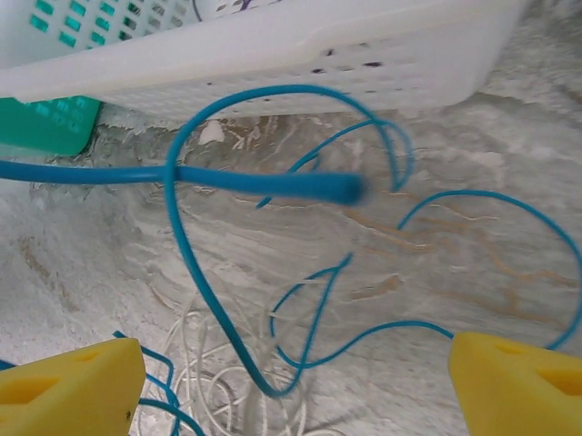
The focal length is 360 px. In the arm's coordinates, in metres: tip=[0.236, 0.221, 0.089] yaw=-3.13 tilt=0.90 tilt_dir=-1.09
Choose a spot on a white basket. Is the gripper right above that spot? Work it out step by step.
White basket: at (395, 54)
Where the gripper would land: (379, 346)
Gap right in the image: about 0.035 m
Gap up in the image: about 0.084 m
Image right, in the arm's axes = (cos(yaw), sin(yaw)) = (cos(-3.13), sin(-3.13)) = (-1.000, -0.012)
Image up, in the arm's axes = (-sin(yaw), cos(yaw)) = (0.012, -1.000)
Move = gap right * image right + gap up * image up = 0.035 * (-1.000, -0.012) + 0.084 * (0.012, -1.000) = (-0.034, -0.084) m
Target = tip + move = (0.236, 0.221) + (-0.034, -0.084) = (0.202, 0.137) m
Length of the move = sqrt((-0.034)^2 + (-0.084)^2) = 0.091 m
Lined up (within 0.02 m)? 0.091 >= 0.02, so no
